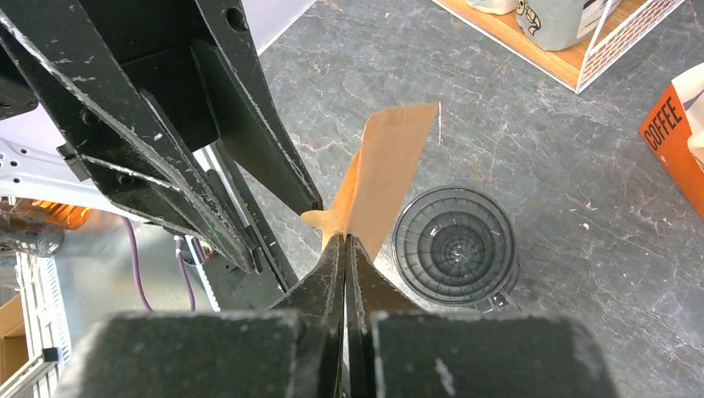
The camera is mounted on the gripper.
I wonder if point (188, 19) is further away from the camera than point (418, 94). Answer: nope
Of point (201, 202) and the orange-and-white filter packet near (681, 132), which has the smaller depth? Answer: point (201, 202)
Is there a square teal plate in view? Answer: nope
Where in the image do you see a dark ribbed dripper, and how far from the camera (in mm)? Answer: (454, 245), 380 mm
